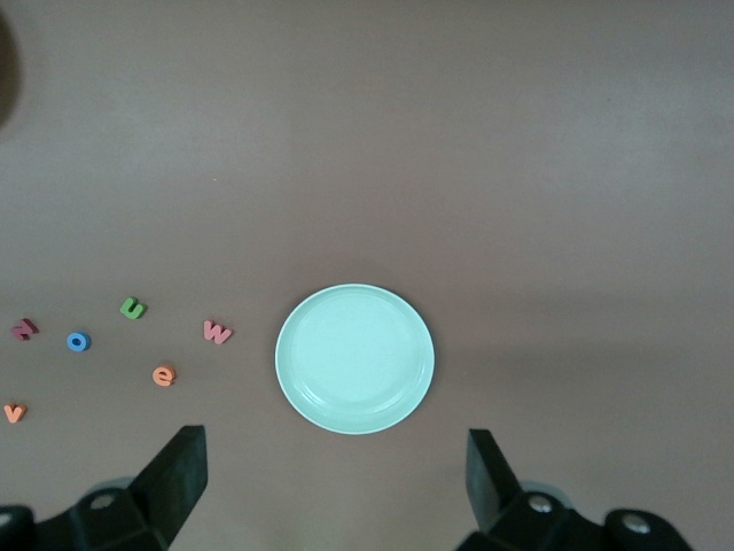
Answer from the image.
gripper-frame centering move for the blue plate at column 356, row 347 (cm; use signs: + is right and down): -0.3, 7.7
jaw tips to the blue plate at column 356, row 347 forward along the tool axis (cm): 40.2
